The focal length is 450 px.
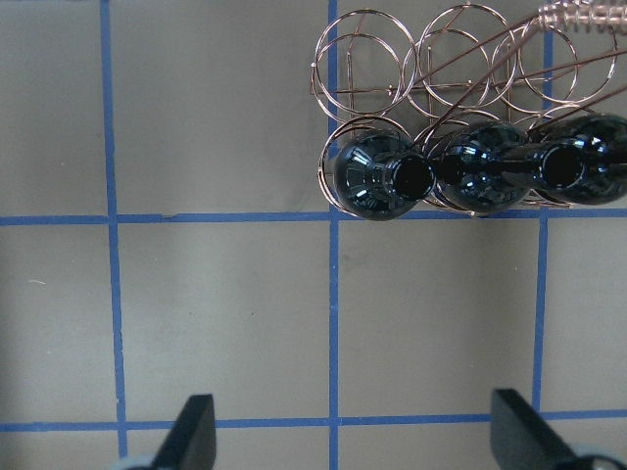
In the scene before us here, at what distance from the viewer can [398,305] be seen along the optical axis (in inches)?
20.36

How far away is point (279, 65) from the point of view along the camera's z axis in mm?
489

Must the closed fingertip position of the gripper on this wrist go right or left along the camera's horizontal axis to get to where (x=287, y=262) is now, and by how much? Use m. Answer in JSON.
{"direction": "left", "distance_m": 0.047}

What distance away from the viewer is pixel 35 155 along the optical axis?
1.610 ft

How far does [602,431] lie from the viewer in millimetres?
538

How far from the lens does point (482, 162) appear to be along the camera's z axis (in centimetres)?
33.0

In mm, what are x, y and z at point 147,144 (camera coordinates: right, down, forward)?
(-187, -96, 493)

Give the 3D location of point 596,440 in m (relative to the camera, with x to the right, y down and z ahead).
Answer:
(0.332, 0.250, 0.539)

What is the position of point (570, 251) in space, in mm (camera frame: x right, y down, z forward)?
(287, 22, 516)

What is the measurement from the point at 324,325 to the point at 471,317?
16.9 centimetres

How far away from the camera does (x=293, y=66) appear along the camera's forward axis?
1.606ft

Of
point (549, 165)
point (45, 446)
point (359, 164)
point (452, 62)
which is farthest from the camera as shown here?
point (45, 446)

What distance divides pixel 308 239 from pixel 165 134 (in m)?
0.193

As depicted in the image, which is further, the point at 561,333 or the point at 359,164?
the point at 561,333

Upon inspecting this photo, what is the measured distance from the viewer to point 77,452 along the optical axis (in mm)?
524

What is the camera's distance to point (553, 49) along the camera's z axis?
496 mm

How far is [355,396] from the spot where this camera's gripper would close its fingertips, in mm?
390

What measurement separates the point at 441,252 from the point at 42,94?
46.9cm

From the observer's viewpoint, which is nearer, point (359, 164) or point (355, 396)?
point (359, 164)

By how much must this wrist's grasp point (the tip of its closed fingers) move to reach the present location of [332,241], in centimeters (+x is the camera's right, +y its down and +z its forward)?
(0.4, -5.0, 34.9)

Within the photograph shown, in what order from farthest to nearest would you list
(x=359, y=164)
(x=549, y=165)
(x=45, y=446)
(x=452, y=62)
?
(x=45, y=446) > (x=452, y=62) > (x=359, y=164) > (x=549, y=165)

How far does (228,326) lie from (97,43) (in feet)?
1.109

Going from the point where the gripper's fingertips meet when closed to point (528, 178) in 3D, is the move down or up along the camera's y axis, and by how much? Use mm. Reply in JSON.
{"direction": "up", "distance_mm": 92}

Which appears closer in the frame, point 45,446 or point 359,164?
point 359,164

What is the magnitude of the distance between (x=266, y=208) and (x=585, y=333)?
39.6 centimetres

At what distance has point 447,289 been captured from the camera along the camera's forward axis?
20.34 inches

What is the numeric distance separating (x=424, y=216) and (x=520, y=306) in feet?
0.506
